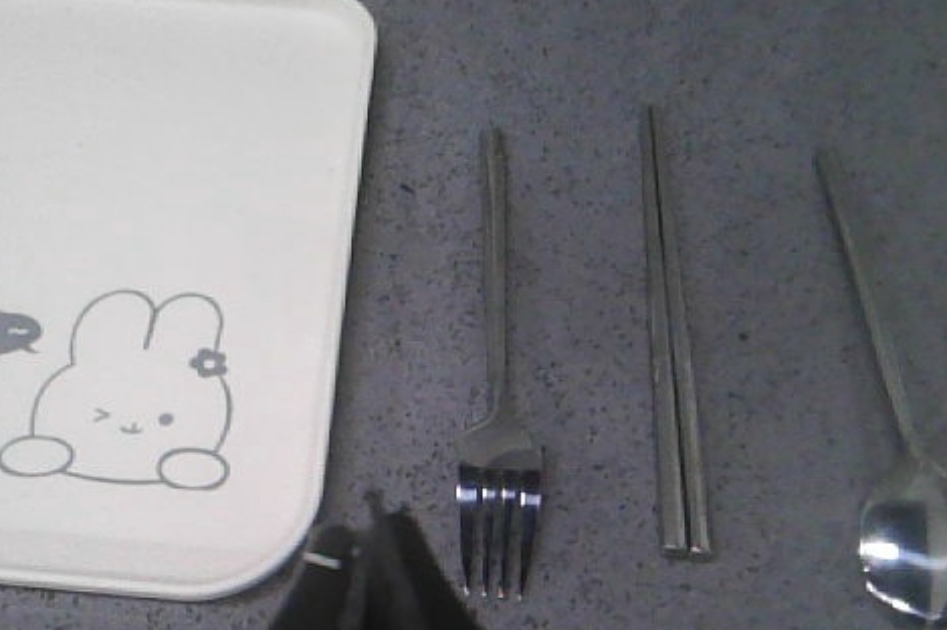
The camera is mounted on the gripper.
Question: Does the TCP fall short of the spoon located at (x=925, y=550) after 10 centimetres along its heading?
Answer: Yep.

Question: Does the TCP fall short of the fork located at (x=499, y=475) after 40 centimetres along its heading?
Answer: Nope.

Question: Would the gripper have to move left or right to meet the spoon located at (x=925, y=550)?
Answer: Right.

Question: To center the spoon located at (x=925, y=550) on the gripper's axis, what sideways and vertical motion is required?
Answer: Right: 15.7 centimetres; down: 8.6 centimetres.

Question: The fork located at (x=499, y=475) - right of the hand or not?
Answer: Yep.

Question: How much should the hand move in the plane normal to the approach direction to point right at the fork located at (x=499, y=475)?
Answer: Right: 3.9 centimetres; down: 7.2 centimetres.

